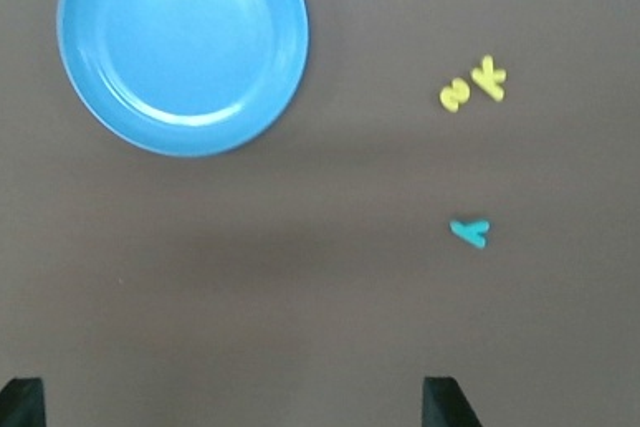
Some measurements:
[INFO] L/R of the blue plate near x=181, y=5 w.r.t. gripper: left
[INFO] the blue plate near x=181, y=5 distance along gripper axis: 0.369m
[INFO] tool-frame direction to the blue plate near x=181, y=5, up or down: up
